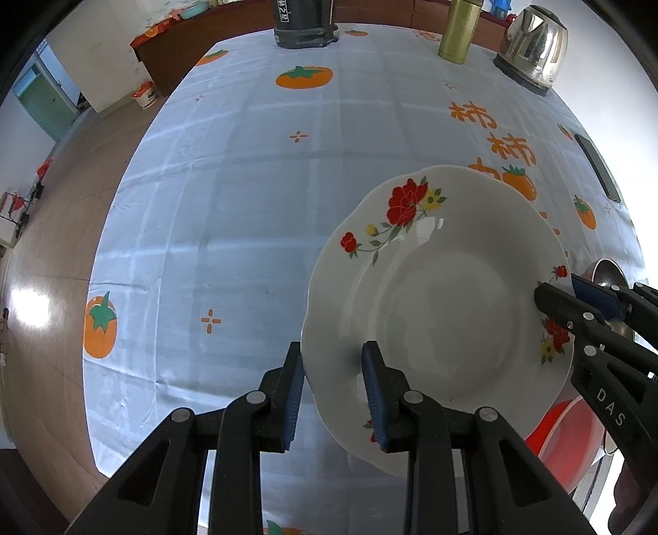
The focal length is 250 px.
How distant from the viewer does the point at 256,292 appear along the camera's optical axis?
208 mm

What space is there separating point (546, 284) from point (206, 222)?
291 millimetres

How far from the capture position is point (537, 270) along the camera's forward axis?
0.122 meters

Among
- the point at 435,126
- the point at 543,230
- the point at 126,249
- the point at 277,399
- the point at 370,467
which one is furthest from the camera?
the point at 435,126

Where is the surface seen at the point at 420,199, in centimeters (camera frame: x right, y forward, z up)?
(4.7, 12.3, 4.4)

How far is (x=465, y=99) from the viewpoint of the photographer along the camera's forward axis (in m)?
0.274

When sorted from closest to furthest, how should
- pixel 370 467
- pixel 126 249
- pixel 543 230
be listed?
pixel 543 230
pixel 370 467
pixel 126 249

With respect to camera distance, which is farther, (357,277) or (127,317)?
(127,317)

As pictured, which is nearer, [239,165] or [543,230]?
[543,230]

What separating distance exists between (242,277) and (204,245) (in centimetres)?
5.6

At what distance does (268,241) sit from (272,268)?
26 mm

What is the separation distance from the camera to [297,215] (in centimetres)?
22.5

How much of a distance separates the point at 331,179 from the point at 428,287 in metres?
0.153

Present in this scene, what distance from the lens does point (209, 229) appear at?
226 millimetres

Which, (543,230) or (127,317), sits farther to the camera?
(127,317)

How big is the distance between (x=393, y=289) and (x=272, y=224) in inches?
5.38

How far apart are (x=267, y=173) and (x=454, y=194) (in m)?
0.191

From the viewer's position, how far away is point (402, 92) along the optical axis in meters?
0.276

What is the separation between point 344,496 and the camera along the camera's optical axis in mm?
158

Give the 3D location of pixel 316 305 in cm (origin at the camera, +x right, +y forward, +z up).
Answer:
(-0.7, 11.3, -1.0)

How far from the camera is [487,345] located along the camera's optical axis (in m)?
0.134

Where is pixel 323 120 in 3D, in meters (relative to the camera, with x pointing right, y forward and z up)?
(-0.010, 0.260, 0.197)

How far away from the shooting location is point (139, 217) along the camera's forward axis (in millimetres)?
239
